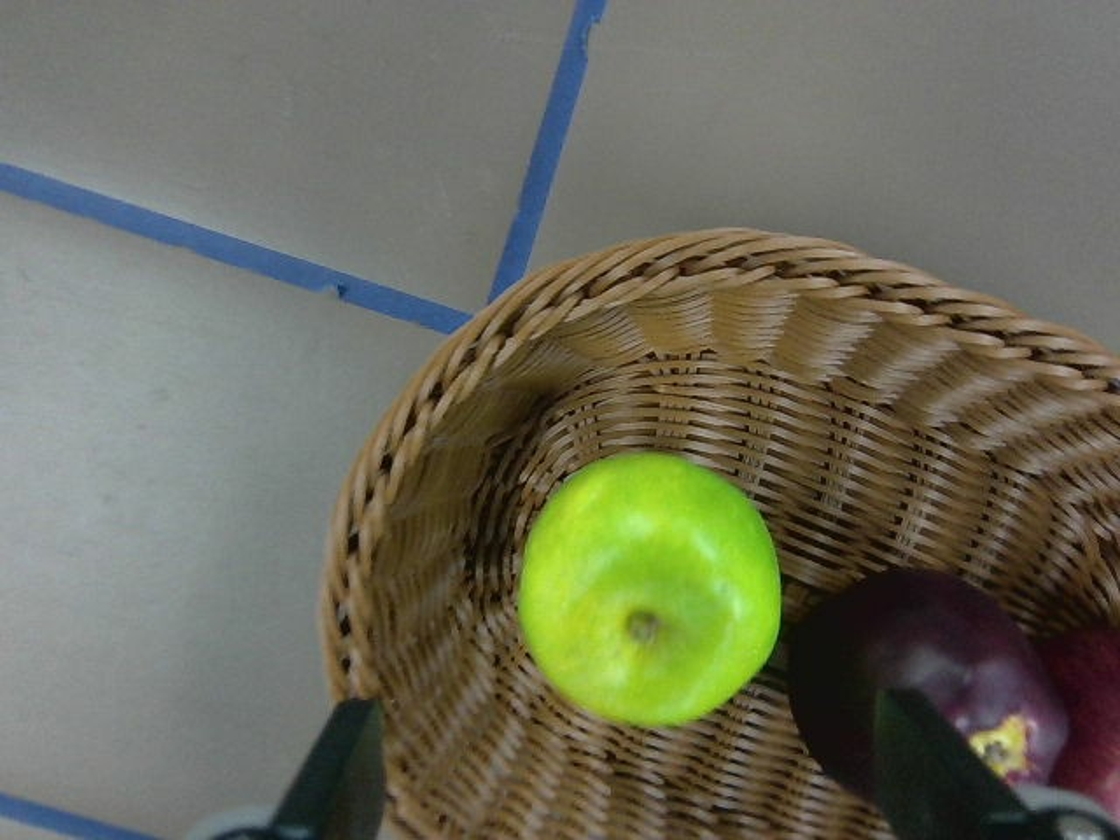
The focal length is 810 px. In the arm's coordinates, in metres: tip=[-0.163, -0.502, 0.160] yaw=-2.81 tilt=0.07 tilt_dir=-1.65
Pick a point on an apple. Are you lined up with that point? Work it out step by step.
Apple: at (651, 581)
Going straight down, the gripper lands at: (600, 613)
Error right in the picture ≈ 0.015 m
Error up in the picture ≈ 0.009 m
Picture right, in the arm's axes = (cos(yaw), sin(yaw)) = (cos(-2.81), sin(-2.81)) = (-0.946, -0.326)
Picture up, in the arm's axes = (-sin(yaw), cos(yaw)) = (0.326, -0.946)
Move = error right * picture right + error up * picture up = 0.015 * (-0.946, -0.326) + 0.009 * (0.326, -0.946) = (-0.011, -0.013) m
New position = tip + move = (-0.163, -0.502) + (-0.011, -0.013) = (-0.174, -0.515) m
Distance to move = sqrt((-0.011)^2 + (-0.013)^2) = 0.017 m
Lined up (within 0.02 m)? 0.017 < 0.02, so yes
